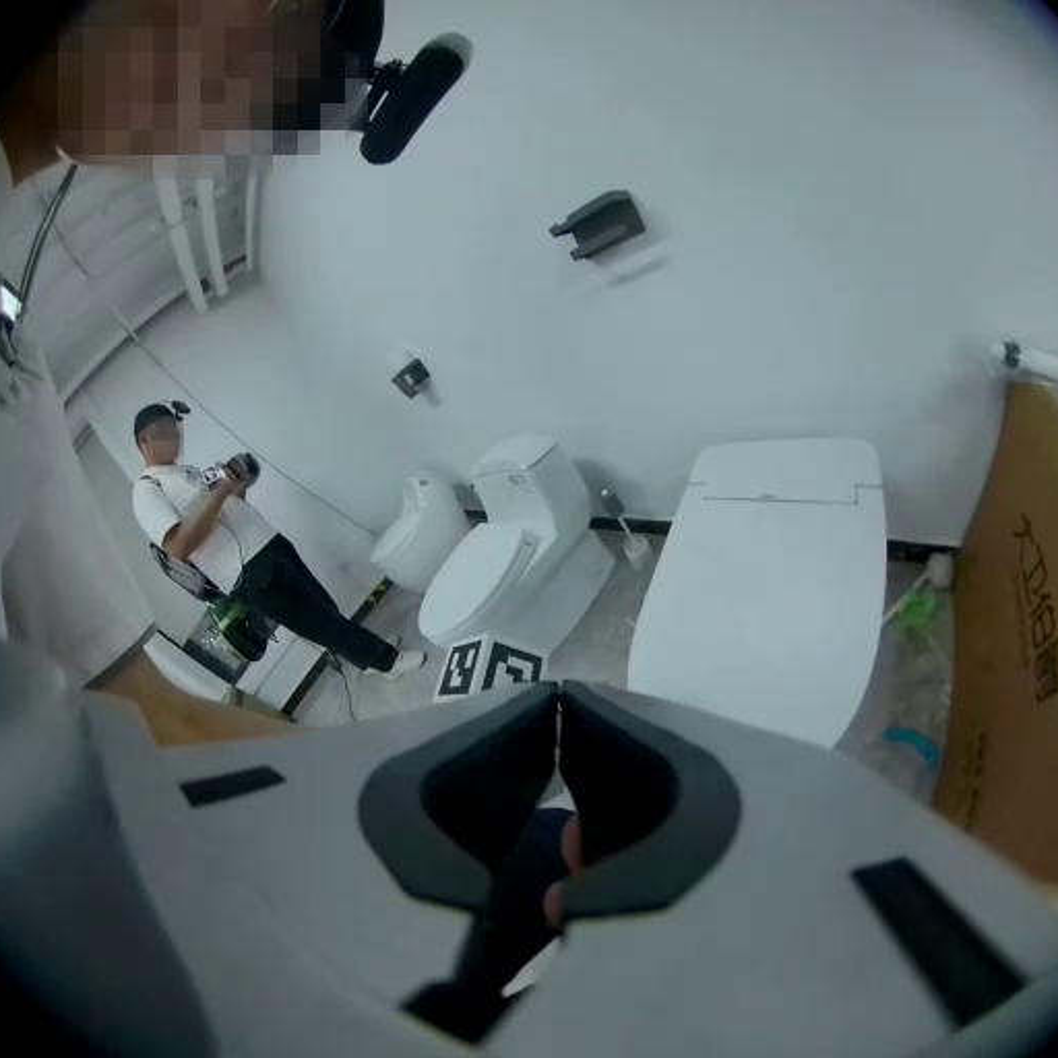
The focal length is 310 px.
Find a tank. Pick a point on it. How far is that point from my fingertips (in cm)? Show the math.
Where the fingertips would meet: at (539, 677), depth ≈ 10.7 cm
Tank: at (525, 480), depth ≈ 97.2 cm
Ahead = object depth − fingertip depth = 97.2 − 10.7 = 86.5 cm
Right of the fingertips ≈ -9.7 cm
Down from the fingertips ≈ -21.3 cm
Total distance = √(ahead² + right² + down²) = √(86.5² + (-9.7)² + (-21.3)²) = 89.6 cm
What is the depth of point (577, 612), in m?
1.199
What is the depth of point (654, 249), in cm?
52.8
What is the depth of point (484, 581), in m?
0.925
